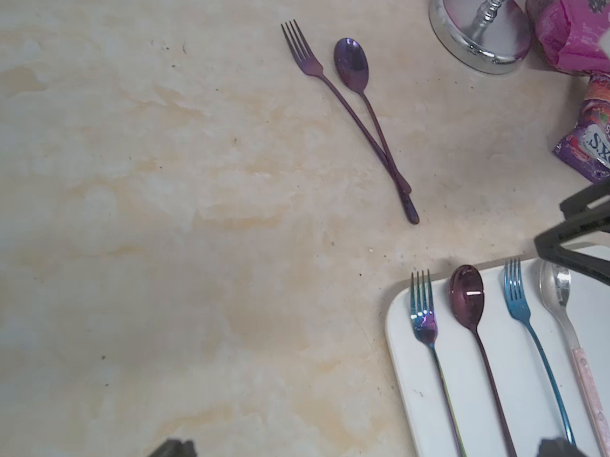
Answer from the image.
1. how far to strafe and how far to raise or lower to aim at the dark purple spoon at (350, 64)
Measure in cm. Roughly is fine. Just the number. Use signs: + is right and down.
(0, -7)
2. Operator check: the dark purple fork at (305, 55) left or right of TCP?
left
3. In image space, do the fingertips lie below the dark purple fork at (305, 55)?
Yes
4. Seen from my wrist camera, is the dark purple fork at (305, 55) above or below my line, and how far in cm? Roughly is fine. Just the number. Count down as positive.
-7
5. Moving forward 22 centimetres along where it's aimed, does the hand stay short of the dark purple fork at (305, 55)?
Yes
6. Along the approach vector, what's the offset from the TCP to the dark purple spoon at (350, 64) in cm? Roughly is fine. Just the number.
35
